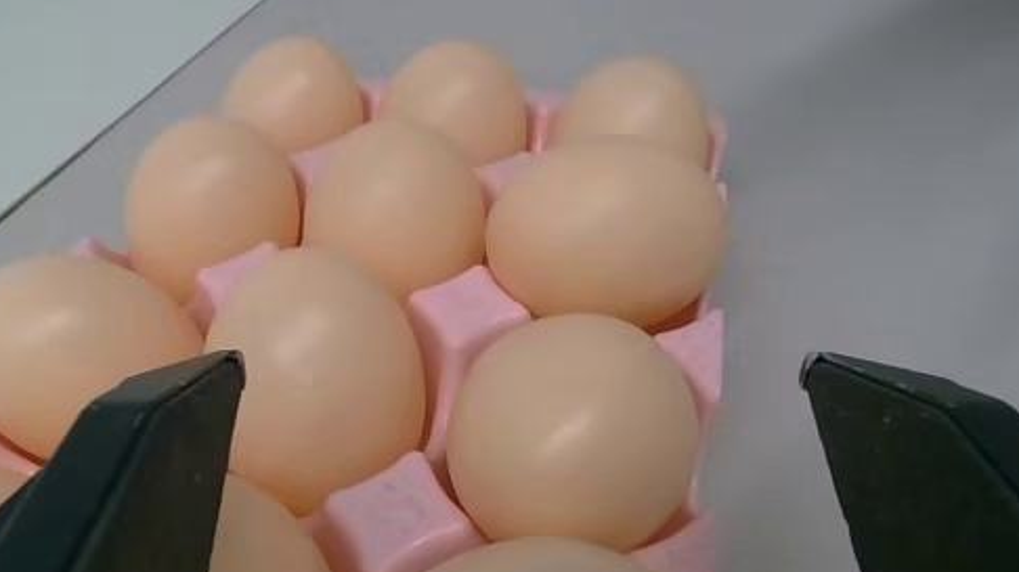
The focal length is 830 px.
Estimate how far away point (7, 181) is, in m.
0.26
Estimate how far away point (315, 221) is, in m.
0.16
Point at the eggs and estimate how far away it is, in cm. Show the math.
Position in the image: (579, 424)
Edge pixels: (452, 419), (699, 441)
Span in the image = sqrt((699 - 452)^2 + (441 - 419)^2) = 248 px
Actual span: about 3.8 cm
Depth = focal length * actual span / span in the image = 830 * 3.8 / 248 = 12.7 cm
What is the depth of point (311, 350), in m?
0.13
